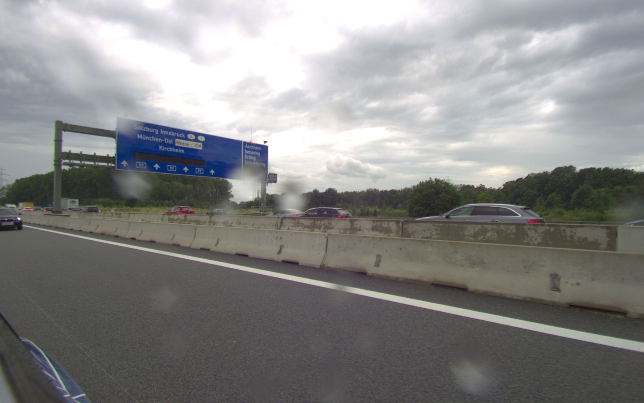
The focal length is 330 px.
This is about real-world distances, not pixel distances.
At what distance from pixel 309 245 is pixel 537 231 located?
6007 mm

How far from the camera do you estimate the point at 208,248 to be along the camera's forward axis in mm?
10843

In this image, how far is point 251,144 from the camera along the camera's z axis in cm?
5221

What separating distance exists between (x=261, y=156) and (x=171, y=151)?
14.1 meters

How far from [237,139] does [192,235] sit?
38.4 metres

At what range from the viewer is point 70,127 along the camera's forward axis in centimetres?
3490

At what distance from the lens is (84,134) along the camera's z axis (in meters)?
35.8

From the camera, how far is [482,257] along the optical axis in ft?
18.3

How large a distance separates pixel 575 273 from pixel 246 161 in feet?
156

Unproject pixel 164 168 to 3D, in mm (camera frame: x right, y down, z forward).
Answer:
(-18460, -3742, 40473)

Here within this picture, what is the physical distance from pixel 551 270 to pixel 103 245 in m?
14.1

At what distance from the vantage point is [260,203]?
55.1 meters

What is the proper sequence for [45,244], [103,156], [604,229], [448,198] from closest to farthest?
1. [604,229]
2. [45,244]
3. [103,156]
4. [448,198]

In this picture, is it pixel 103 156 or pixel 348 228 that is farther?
pixel 103 156

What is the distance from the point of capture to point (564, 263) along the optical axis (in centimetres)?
488

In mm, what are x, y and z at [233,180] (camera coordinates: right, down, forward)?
(-11952, -2764, 47940)

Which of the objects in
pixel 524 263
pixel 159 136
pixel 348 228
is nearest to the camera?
pixel 524 263

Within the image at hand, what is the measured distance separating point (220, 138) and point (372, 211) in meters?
43.9

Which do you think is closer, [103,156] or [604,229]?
[604,229]

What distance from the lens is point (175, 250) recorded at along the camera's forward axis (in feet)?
37.5

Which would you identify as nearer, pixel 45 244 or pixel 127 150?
pixel 45 244

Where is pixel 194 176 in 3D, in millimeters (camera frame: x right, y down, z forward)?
(-15922, -2975, 43394)

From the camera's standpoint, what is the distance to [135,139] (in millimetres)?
38000
